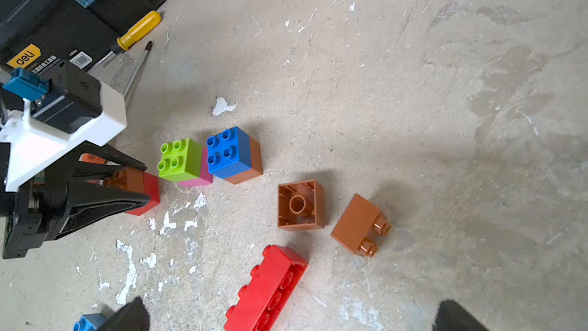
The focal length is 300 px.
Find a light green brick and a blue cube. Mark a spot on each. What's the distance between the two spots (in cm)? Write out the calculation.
Light green brick: at (179, 166), depth ≈ 26.4 cm
Blue cube: at (229, 146), depth ≈ 24.7 cm
Offset across the image ≈ 5.0 cm
Depth offset = 26.4 - 24.7 = 1.7 cm
Distance = √(offset across the image² + depth offset²) = √(5.0² + 1.7²) = 5.3 cm
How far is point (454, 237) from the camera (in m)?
0.192
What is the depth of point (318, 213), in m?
0.216
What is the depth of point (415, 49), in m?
0.248
